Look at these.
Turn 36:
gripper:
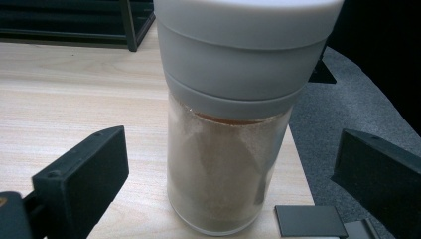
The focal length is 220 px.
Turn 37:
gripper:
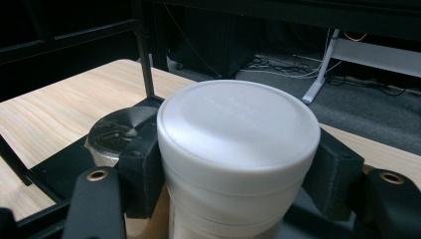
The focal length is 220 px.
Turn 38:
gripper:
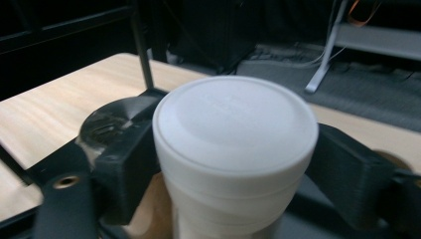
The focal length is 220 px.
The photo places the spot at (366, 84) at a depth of 1480 mm.
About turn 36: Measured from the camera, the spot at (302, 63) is 57 mm away.
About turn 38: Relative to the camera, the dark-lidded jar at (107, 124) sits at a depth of 130 mm.
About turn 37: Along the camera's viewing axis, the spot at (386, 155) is 303 mm out.
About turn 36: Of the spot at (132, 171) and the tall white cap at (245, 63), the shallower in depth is the tall white cap at (245, 63).
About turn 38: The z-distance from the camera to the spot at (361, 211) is 69 mm.
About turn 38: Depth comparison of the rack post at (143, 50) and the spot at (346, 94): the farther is the spot at (346, 94).
